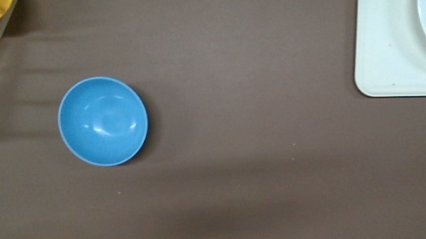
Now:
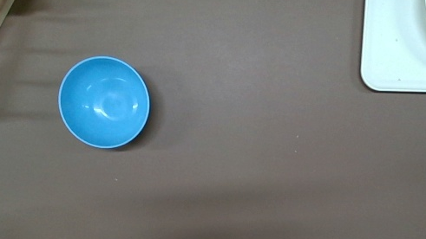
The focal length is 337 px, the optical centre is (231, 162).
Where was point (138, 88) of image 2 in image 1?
[135, 105]
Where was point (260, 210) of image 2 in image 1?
[260, 217]
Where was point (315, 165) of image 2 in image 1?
[312, 172]
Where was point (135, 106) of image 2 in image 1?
[134, 122]
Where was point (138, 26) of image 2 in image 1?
[132, 42]
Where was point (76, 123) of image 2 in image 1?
[77, 142]
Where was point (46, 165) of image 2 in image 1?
[50, 182]
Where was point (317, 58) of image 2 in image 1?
[311, 66]
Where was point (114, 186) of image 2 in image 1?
[118, 200]
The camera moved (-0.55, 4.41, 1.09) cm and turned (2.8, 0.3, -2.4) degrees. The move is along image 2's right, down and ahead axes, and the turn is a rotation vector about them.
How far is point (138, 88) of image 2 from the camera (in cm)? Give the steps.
Same point in image 1: (135, 105)
Lens distortion: small
With the camera's turn undone = (135, 105) rotated by (-2.8, -0.3, 2.4) degrees = (136, 118)
Shift in y = 118 - 88 = 30 px
Pixels from centre = 118 - 162 = -44 px
Depth = (focal length * move down - pixels from centre * move ahead) / shift = (337 * 4.41 - (-44) * 1.09) / 30 = (1486.17 - (-47.96)) / 30 = 1534.13 / 30 = 51.1 cm
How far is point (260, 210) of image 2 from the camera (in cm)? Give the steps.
Same point in image 1: (260, 217)
Lens distortion: small
With the camera's turn undone = (260, 217) rotated by (-2.8, -0.3, 2.4) degrees = (256, 235)
Shift in y = 235 - 210 = 25 px
Pixels from centre = 235 - 162 = 73 px
Depth = (focal length * move down - pixels from centre * move ahead) / shift = (337 * 4.41 - 73 * 1.09) / 25 = (1486.17 - 79.57) / 25 = 1406.6 / 25 = 56.3 cm
